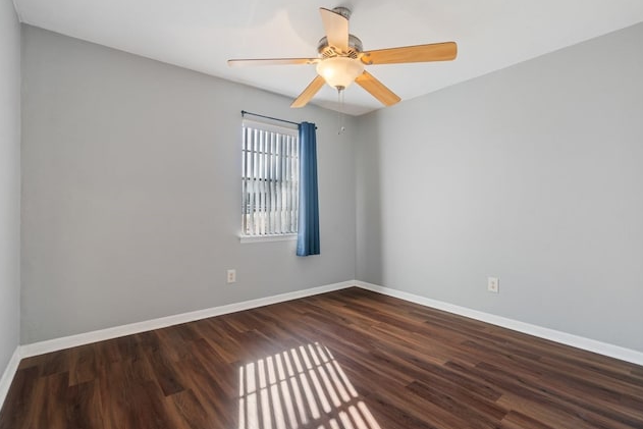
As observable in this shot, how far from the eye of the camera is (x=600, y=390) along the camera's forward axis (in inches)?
68.4

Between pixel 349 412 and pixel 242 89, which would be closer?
pixel 349 412

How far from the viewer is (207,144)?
9.46 ft

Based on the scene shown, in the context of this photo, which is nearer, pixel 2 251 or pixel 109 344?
pixel 2 251

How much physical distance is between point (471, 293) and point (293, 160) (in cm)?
234

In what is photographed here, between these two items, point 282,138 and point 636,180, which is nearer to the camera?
point 636,180

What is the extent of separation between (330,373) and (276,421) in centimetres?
52

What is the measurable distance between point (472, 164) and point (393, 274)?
152cm

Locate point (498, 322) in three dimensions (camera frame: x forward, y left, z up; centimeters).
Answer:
(272, -159, -97)

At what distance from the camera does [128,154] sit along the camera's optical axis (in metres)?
2.47

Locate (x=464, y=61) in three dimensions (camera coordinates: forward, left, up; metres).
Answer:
(2.57, -1.21, 1.30)

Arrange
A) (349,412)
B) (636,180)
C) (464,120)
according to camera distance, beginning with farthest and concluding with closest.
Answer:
(464,120)
(636,180)
(349,412)

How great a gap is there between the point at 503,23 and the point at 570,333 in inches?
91.6

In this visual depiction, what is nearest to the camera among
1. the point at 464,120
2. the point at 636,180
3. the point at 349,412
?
the point at 349,412

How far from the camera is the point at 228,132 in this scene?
3024mm

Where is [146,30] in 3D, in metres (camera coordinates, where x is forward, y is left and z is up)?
(2.16, 1.25, 1.32)

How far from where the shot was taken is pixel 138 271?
8.24ft

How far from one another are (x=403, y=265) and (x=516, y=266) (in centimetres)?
119

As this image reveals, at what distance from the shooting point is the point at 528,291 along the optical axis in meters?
2.56

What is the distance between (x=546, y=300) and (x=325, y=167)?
2597 millimetres

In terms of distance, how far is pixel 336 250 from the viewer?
3.95 metres

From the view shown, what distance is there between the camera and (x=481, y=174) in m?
2.86

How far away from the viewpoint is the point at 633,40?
6.79ft
